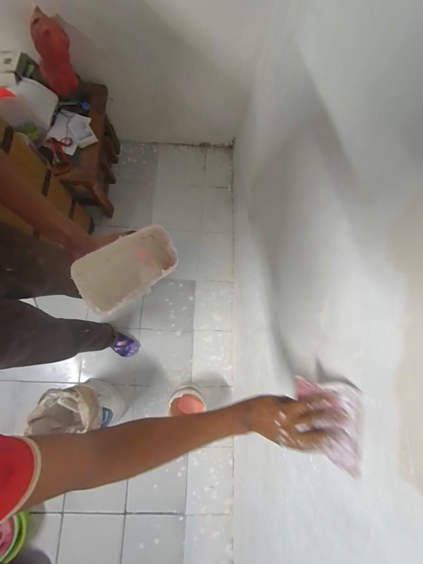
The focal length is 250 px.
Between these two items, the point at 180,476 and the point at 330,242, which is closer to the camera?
the point at 330,242

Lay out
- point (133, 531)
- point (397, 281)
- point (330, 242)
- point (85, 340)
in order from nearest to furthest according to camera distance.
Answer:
point (397, 281)
point (330, 242)
point (85, 340)
point (133, 531)

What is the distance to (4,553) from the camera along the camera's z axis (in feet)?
3.350

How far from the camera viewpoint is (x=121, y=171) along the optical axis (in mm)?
1508

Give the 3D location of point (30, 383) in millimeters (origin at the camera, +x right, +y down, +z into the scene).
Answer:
(-924, 516, 1282)

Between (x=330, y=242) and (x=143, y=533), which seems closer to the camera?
(x=330, y=242)

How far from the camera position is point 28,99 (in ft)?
3.478

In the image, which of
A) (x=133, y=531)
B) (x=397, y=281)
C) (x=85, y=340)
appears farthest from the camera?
(x=133, y=531)

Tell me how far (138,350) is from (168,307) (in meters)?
0.273

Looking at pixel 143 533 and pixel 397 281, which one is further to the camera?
pixel 143 533

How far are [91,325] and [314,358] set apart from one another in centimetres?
95.0

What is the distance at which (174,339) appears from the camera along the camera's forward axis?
4.488ft

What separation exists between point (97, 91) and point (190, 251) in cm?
85.1

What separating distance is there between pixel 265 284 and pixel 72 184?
0.964 m

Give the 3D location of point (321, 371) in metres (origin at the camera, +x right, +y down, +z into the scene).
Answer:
(0.203, 0.166, 0.474)

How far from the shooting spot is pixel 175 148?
152.5 centimetres

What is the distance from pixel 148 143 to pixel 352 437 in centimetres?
165.1

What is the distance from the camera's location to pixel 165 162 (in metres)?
1.541

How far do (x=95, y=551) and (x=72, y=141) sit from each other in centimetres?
185.3

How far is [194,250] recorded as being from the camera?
1499 millimetres

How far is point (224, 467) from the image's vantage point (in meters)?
1.307

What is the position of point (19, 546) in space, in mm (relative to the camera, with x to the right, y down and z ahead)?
(-794, 1090, 1043)

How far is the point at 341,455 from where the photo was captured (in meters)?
0.382
